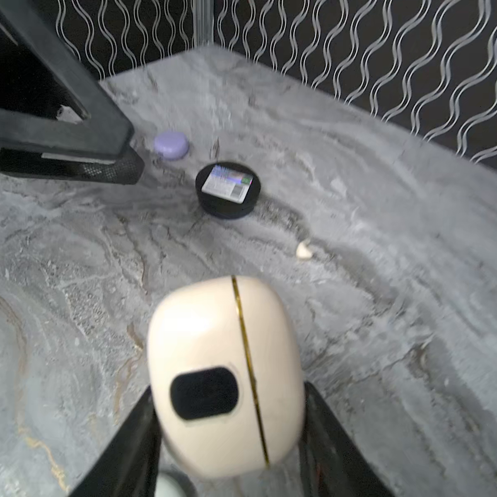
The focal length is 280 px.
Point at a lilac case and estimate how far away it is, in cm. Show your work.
Position in the image: (171, 143)
Endpoints: (153, 145), (189, 145)
Span in pixels = 189 - 153 = 36 px
Physical span ≈ 5.1 cm
Distance from the camera = focal length × physical span / span in pixels = 280 × 5.1 / 36 = 39.7 cm
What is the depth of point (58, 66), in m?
0.099
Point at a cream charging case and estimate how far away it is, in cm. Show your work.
Position in the image: (225, 375)
Endpoints: (152, 391), (300, 362)
Span in pixels = √((300 - 152)² + (391 - 362)²) = 151 px
Physical span ≈ 4.2 cm
Distance from the camera = focal length × physical span / span in pixels = 280 × 4.2 / 151 = 7.8 cm
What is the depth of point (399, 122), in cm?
54.2
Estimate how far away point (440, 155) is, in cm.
46.5
